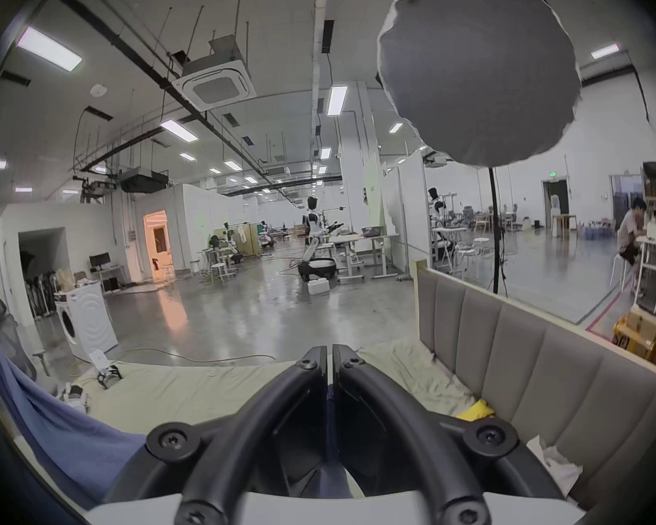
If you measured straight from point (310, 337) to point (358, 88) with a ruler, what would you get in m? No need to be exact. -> 6.5
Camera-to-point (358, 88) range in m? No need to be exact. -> 5.1
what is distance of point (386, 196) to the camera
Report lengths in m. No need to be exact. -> 3.7
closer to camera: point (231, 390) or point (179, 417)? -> point (179, 417)
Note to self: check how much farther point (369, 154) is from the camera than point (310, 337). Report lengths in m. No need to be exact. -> 3.3
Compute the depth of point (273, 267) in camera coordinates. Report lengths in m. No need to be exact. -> 5.7
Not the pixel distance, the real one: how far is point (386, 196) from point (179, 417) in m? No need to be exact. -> 3.9
